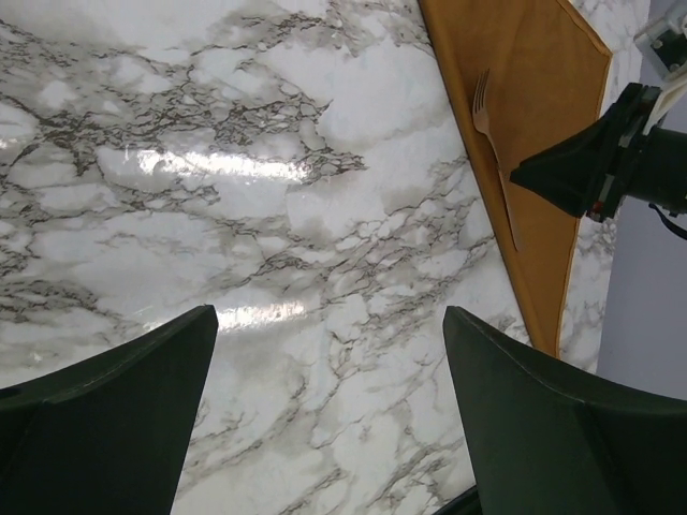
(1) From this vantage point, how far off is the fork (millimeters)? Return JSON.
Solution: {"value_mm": 404}
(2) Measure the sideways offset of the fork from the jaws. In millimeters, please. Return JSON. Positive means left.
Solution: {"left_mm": -136}
